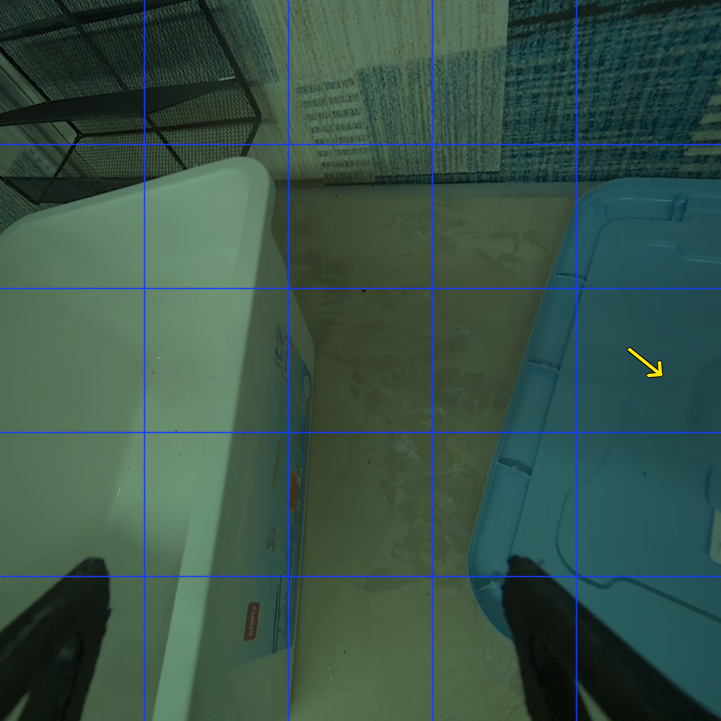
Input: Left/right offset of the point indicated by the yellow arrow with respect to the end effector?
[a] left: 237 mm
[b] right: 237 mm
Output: b
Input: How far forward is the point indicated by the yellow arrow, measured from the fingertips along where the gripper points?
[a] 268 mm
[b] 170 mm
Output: b
